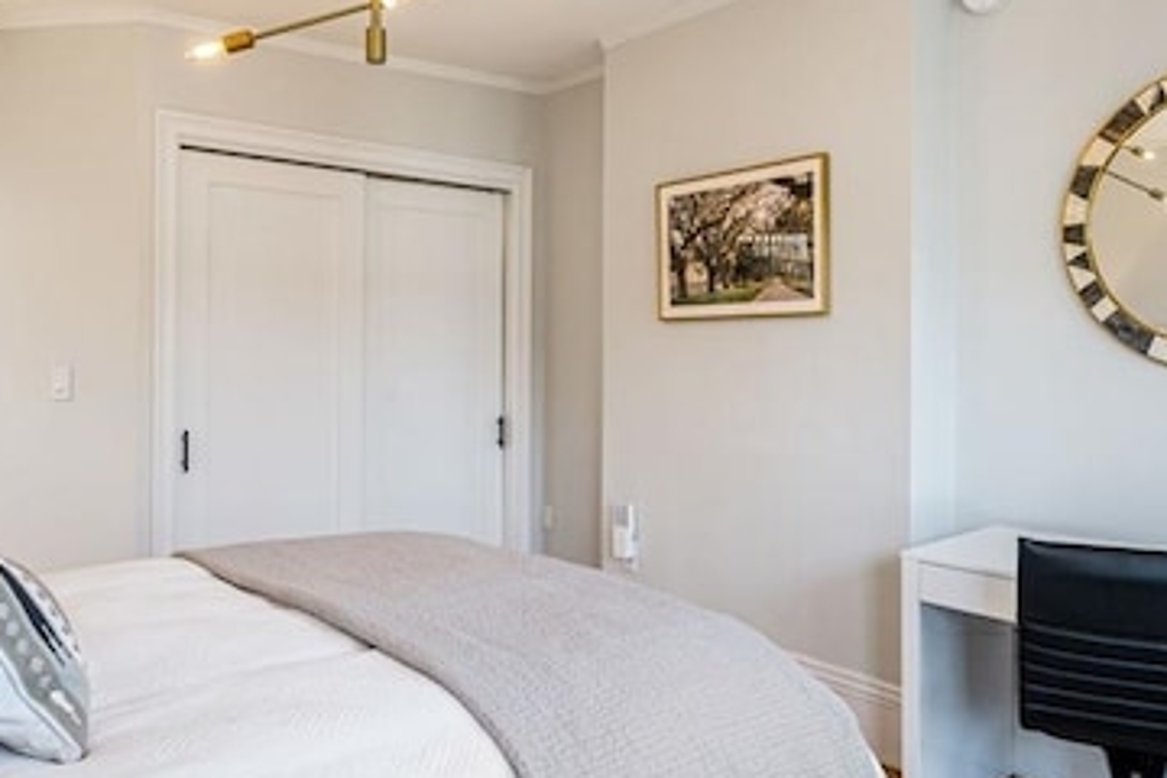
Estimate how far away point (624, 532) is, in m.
3.73
